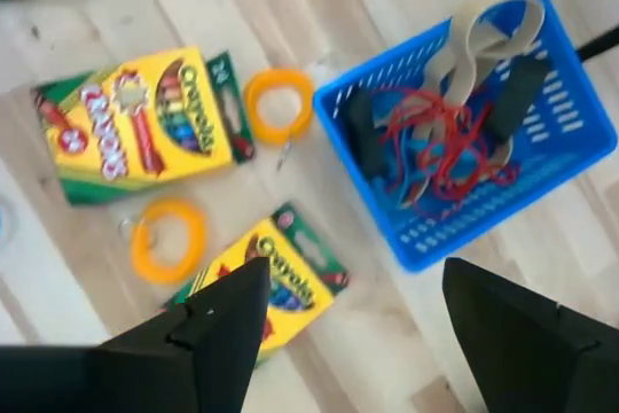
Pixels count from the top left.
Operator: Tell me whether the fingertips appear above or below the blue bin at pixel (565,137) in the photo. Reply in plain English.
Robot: The fingertips appear below the blue bin at pixel (565,137) in the photo.
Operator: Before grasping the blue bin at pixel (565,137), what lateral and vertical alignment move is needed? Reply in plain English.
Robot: Approximately 14.8 cm right and 1.4 cm up.
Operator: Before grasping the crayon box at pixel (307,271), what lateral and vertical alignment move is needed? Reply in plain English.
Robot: Approximately 2.0 cm left and 6.9 cm down.
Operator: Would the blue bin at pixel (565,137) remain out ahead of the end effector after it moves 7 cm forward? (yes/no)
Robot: yes
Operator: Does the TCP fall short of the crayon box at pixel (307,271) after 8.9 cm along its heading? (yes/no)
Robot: yes
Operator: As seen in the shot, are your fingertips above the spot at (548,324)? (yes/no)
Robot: Yes.
